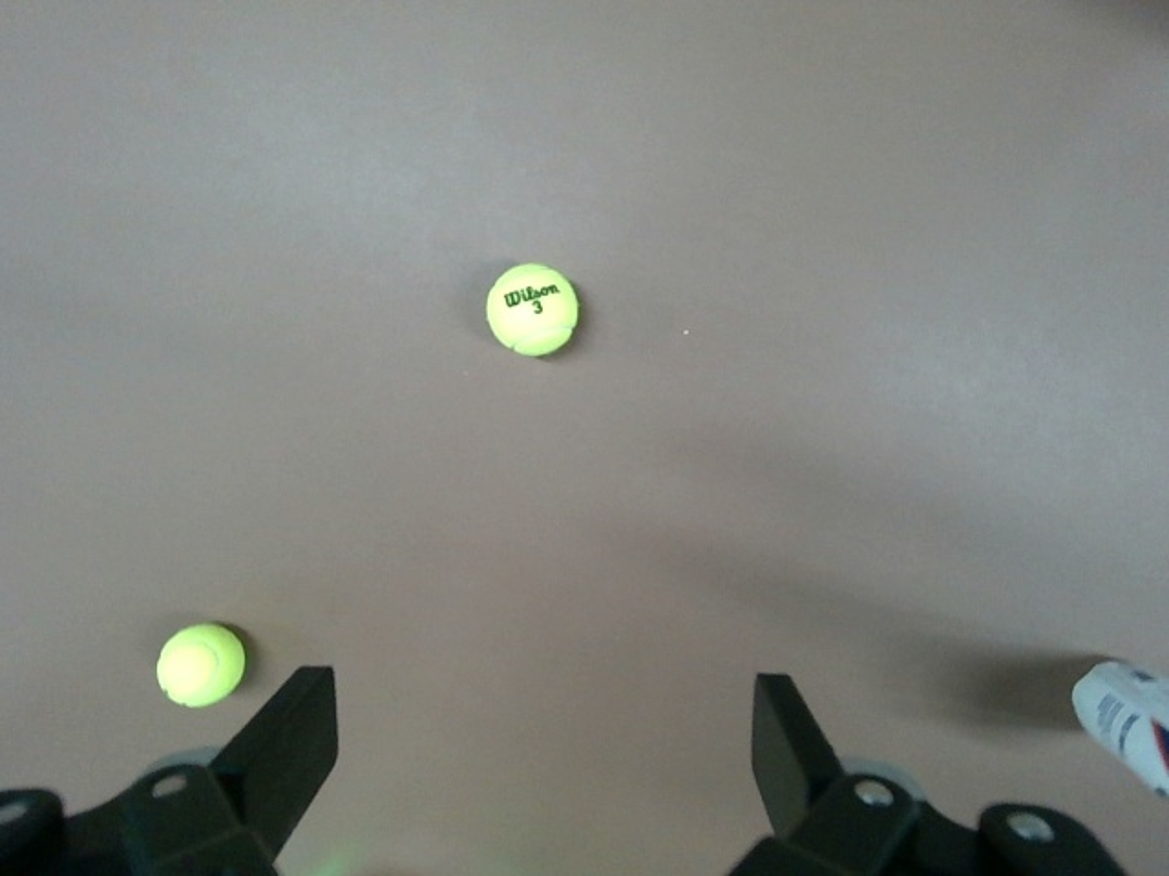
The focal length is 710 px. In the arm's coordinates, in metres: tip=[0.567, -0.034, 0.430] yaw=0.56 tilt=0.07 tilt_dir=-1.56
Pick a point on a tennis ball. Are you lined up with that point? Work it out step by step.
Tennis ball: at (534, 309)
Where the gripper would land: (597, 443)
Error right in the picture ≈ -0.042 m
Error up in the picture ≈ 0.109 m
Picture right, in the arm's axes = (cos(yaw), sin(yaw)) = (cos(0.56), sin(0.56)) = (0.847, 0.531)
Picture up, in the arm's axes = (-sin(yaw), cos(yaw)) = (-0.531, 0.847)
Move = error right * picture right + error up * picture up = -0.042 * (0.847, 0.531) + 0.109 * (-0.531, 0.847) = (-0.093, 0.070) m
Target = tip + move = (0.567, -0.034) + (-0.093, 0.070) = (0.474, 0.036) m
Length of the move = sqrt((-0.093)^2 + 0.070^2) = 0.116 m
Lined up (within 0.02 m)? 0.116 >= 0.02, so no
